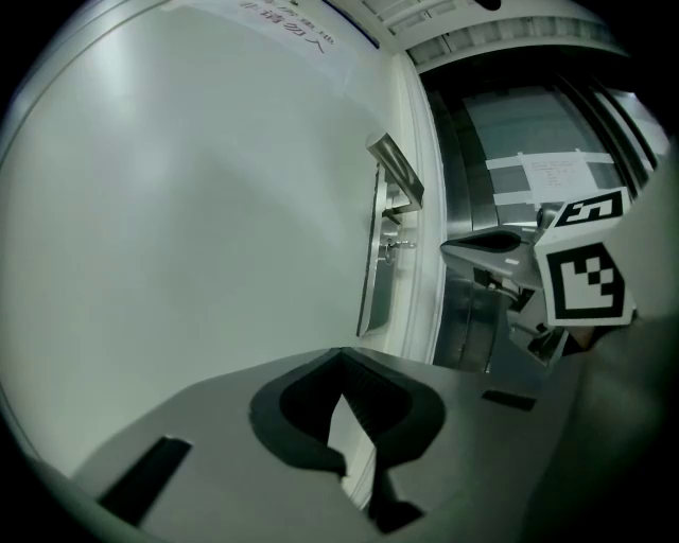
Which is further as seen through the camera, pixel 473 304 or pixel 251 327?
pixel 473 304

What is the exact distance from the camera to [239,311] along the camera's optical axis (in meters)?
0.114

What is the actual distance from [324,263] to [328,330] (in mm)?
77

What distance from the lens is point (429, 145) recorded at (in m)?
0.320

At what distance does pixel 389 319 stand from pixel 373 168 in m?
0.251

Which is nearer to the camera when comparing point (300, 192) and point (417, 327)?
point (300, 192)

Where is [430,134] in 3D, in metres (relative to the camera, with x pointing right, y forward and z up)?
(0.252, 0.330, 0.378)

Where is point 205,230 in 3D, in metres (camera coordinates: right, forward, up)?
(-0.097, 0.095, 0.029)

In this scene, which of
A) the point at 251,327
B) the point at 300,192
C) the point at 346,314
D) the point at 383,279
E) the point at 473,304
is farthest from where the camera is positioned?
the point at 473,304

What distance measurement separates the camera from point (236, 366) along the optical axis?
0.111 meters

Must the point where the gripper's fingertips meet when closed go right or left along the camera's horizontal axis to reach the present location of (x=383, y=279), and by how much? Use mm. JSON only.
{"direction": "right", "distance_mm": 57}

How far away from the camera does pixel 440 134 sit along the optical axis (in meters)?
0.579

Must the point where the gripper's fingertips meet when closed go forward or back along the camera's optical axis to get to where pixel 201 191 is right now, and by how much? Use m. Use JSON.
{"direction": "back", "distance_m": 0.020}

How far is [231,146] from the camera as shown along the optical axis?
9.9cm

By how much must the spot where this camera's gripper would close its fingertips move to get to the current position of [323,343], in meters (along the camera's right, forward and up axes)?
(-0.026, 0.063, -0.030)

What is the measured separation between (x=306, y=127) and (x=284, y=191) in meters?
0.088

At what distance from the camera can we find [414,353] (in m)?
0.263

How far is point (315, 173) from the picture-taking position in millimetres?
157

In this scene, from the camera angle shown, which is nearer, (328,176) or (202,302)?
(202,302)

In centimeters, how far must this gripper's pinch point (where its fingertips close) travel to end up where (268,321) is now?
7.3

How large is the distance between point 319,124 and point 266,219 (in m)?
0.141

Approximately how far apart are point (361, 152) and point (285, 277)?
209 mm

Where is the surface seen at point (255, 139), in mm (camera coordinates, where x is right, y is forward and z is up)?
(-75, 110, 117)

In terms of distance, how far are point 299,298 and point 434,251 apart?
0.913ft

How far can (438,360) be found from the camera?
1.405 feet

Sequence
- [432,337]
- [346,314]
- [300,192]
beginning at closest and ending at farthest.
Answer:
[300,192]
[346,314]
[432,337]

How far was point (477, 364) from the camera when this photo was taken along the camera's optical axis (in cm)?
41.6
